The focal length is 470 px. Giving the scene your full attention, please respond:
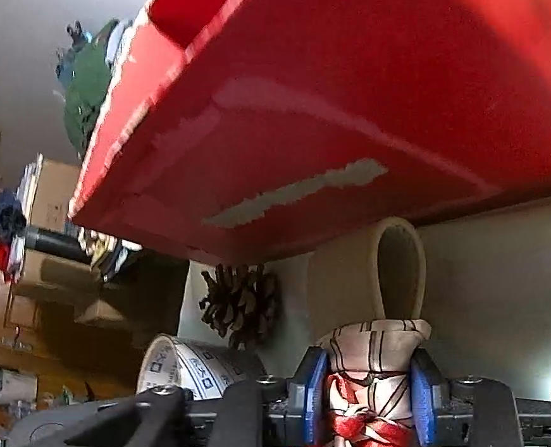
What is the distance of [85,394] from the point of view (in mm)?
2346

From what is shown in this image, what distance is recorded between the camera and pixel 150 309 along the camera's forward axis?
1.385 m

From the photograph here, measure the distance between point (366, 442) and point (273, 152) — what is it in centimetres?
9.4

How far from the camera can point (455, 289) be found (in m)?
0.180

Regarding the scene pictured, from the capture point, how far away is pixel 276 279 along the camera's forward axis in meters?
0.299

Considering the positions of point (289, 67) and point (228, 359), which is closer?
point (289, 67)

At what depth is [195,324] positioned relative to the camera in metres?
0.410

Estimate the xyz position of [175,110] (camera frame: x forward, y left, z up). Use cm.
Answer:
(13.8, 3.1, 3.4)

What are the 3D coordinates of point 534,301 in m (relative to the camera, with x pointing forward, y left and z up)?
(0.147, -0.090, -0.027)

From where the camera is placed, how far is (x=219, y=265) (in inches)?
12.27

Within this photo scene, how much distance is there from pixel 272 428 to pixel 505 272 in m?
0.115

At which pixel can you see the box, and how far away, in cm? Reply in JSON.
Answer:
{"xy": [367, 86], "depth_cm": 11.3}

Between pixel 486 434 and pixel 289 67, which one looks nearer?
pixel 486 434

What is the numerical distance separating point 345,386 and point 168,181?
4.64 inches

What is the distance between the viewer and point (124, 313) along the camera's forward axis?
1.358m

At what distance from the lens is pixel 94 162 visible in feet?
1.102

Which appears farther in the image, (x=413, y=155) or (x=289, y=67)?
(x=413, y=155)

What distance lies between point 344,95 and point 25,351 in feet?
8.663

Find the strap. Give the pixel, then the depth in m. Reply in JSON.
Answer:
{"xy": [399, 263], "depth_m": 0.147}

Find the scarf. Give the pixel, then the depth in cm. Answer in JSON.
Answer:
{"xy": [367, 390], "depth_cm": 11.0}
